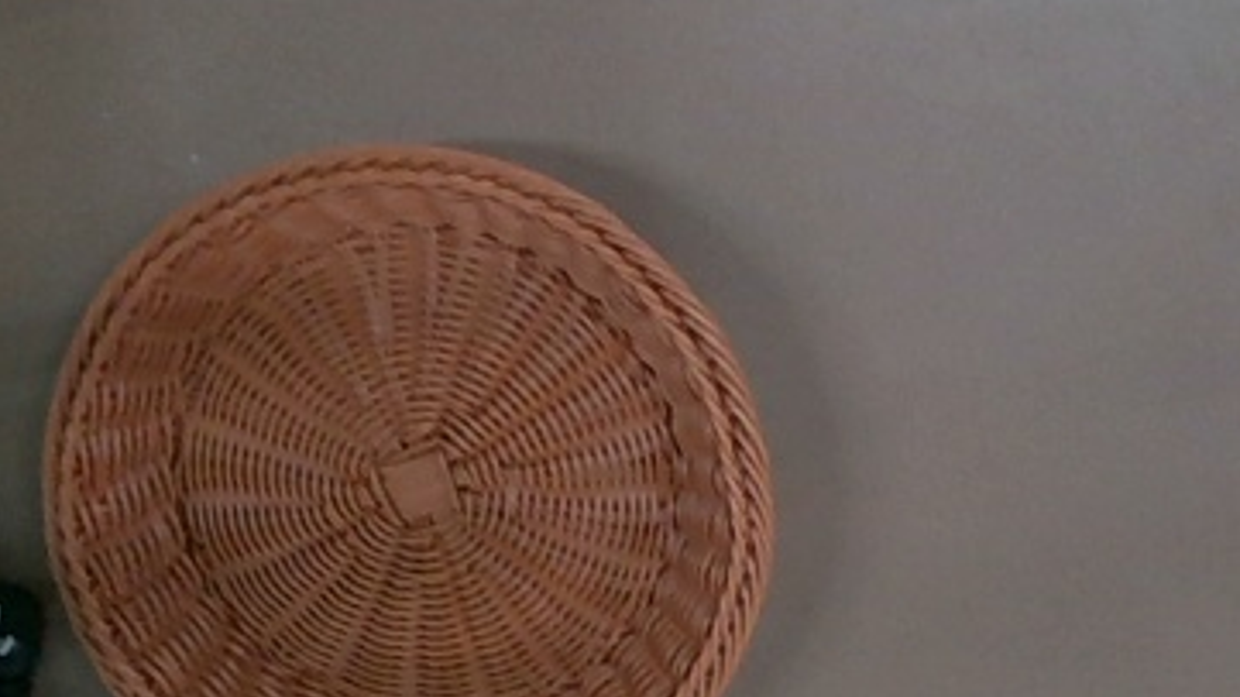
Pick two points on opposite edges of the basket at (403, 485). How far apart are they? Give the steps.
Physical size ≈ 29.3 cm
Edges: (46, 497), (771, 497)
Apparent size = 771 − 46 = 725 px
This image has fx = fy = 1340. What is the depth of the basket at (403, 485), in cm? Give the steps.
Depth = focal length × physical size ÷ apparent size = 1340 × 29.3 ÷ 725 = 54.2 cm
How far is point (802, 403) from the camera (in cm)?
56.7
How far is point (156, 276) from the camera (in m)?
0.530
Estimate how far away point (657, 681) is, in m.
0.546
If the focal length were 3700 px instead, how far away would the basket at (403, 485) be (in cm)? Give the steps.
Depth = focal length × physical size ÷ apparent size = 3700 × 29.3 ÷ 725 = 149.5 cm
